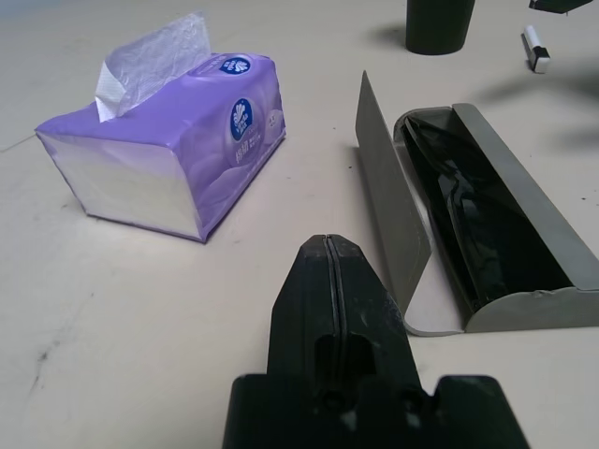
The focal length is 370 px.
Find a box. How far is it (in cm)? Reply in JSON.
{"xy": [165, 167], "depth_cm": 17.8}
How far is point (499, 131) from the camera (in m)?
0.26
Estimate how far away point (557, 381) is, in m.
0.13
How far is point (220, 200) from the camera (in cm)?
20.8
